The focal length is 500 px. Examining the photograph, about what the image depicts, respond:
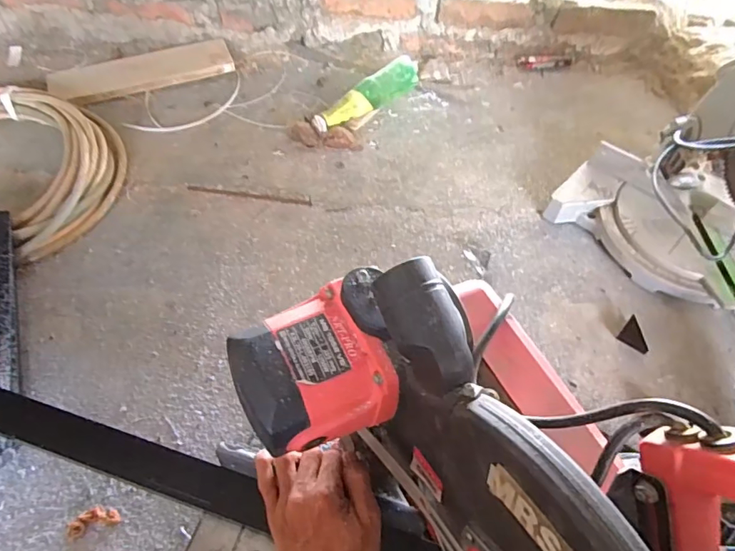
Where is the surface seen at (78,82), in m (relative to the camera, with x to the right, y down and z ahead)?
(-0.536, -0.350, 0.933)

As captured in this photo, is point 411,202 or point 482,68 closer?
point 411,202

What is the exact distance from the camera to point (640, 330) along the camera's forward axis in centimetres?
70.2

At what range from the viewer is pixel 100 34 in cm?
103.4

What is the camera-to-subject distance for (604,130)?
991 mm

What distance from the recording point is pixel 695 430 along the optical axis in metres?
0.28

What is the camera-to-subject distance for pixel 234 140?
35.52 inches

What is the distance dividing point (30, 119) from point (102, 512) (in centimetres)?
70.4

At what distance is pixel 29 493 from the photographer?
51.2 centimetres

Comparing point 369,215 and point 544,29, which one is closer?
point 369,215

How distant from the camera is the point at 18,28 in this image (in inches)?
40.25

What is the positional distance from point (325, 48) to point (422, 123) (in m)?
0.30

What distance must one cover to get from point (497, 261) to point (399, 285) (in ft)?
1.63

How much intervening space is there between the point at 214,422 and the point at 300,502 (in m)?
0.24

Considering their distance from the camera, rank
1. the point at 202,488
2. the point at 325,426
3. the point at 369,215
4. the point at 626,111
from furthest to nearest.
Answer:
the point at 626,111
the point at 369,215
the point at 202,488
the point at 325,426

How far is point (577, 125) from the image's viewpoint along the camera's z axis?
3.277ft

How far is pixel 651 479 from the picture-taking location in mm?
291

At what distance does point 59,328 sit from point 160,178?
30.2cm

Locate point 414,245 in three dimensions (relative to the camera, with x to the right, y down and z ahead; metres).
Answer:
(0.068, -0.042, 0.791)

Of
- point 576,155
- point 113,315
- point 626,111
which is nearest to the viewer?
point 113,315

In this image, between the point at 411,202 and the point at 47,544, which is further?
the point at 411,202

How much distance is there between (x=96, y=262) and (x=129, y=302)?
90mm

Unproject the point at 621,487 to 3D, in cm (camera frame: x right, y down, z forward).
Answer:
(15.4, 13.1, 30.4)
